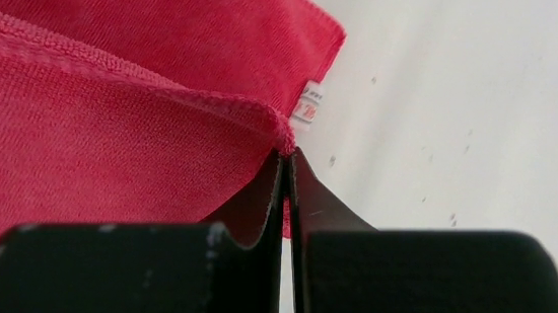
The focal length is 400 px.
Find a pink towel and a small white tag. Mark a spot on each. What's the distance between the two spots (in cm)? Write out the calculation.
Pink towel: pixel (130, 42), depth ≈ 18.2 cm
Small white tag: pixel (310, 99), depth ≈ 22.3 cm
Offset across the image ≈ 8.9 cm
Depth offset = 22.3 − 18.2 = 4.1 cm
Straight-line distance = √(offset across the image² + depth offset²) = √(8.9² + 4.1²) = 9.8 cm
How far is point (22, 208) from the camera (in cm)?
15.7
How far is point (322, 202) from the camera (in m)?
0.09
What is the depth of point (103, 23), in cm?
17.6
